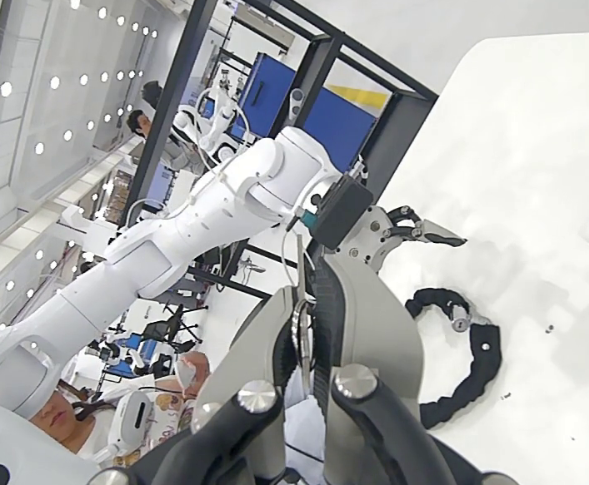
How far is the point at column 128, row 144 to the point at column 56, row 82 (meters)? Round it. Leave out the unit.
1.2
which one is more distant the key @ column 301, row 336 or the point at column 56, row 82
point at column 56, row 82
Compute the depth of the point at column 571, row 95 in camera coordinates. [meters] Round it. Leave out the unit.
0.5
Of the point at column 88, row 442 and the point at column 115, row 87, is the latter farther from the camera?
yes
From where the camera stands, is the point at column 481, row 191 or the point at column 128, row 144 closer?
point at column 481, row 191
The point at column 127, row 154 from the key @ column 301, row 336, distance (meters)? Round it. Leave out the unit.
6.0
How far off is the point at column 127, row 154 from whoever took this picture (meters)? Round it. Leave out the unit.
5.6
